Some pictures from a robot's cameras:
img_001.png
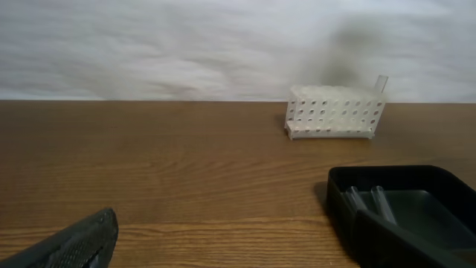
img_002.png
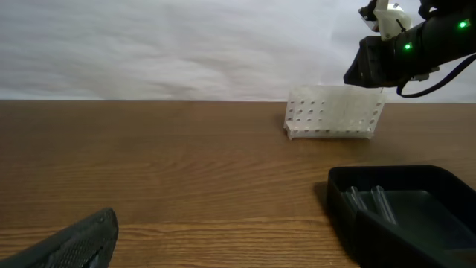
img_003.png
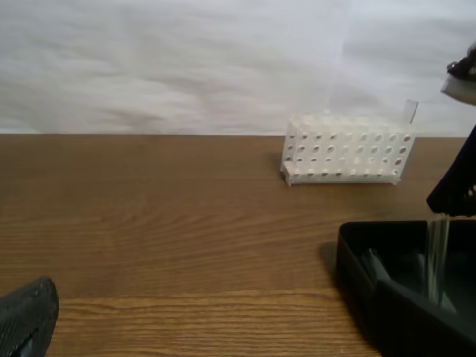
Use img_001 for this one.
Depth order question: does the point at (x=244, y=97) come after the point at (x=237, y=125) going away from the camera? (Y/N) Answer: Y.
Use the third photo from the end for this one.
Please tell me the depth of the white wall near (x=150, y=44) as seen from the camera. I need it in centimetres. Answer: About 55.1 cm.
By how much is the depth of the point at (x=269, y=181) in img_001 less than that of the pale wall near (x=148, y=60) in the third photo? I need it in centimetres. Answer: 17.2 cm.
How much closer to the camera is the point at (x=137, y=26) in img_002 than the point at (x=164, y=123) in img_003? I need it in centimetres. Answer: 8.3 cm.
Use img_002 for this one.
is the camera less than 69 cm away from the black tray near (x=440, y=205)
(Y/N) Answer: Y.
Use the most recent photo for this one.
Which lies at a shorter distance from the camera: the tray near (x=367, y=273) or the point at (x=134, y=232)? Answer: The tray near (x=367, y=273).
